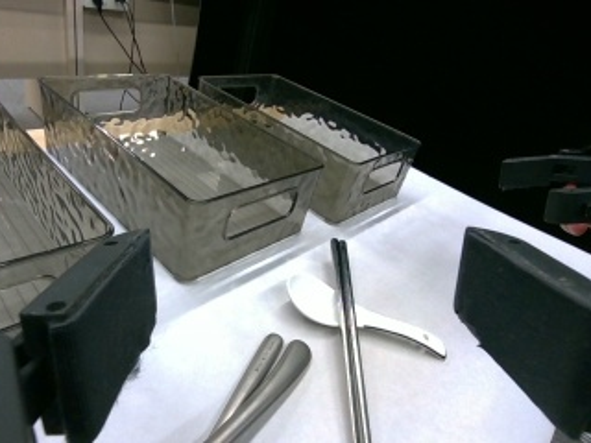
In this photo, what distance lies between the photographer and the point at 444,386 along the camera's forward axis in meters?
0.291

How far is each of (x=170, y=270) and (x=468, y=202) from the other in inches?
17.52

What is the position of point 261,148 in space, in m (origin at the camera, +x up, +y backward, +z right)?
(0.076, -0.417, -0.036)

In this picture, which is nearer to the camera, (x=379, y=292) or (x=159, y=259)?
(x=159, y=259)

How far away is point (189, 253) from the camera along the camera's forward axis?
11.52 inches

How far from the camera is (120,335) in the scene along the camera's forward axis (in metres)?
0.077

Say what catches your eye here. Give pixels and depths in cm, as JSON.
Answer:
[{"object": "spoon", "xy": [313, 298], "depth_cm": 32.1}, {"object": "chopsticks", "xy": [349, 333], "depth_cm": 29.7}]

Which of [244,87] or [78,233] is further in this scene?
[244,87]

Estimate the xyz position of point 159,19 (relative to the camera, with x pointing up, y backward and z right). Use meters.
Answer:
(0.808, -1.567, -0.543)

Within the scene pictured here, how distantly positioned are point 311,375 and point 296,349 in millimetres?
20

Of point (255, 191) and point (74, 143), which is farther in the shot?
point (74, 143)

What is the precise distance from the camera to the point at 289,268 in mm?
357

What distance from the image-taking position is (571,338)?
70mm

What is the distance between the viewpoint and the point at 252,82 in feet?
1.946

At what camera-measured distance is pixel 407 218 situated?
49.3 centimetres

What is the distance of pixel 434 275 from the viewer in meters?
0.405

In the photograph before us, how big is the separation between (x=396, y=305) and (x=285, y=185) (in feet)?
0.464

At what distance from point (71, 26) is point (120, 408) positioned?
1.462m
